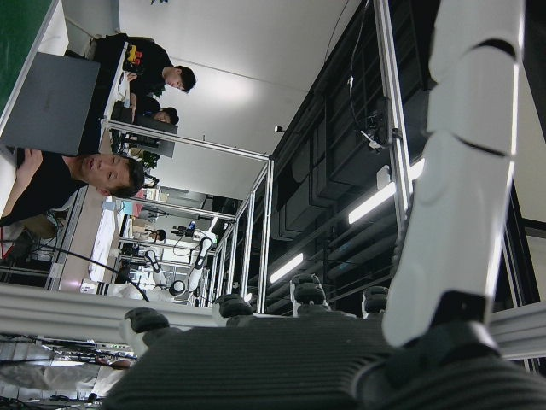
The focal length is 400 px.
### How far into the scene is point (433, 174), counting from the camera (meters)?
I'd estimate 0.085 meters.

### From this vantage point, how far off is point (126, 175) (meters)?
That's 1.562 meters.

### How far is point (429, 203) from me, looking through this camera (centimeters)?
It's about 8.3 centimeters away.

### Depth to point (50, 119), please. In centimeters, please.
It's 111.7 centimeters away.

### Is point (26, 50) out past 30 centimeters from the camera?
yes

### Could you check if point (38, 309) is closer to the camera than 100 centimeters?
yes

